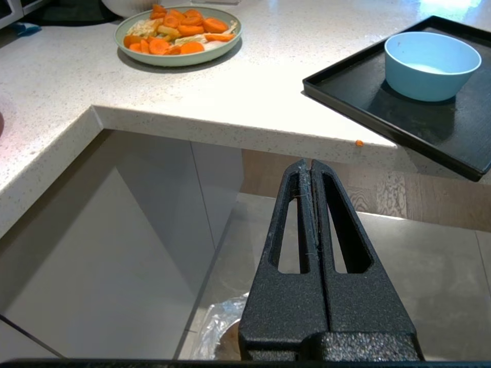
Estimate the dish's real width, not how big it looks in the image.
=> approximately 11.3 cm
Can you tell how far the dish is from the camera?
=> approximately 47.4 cm
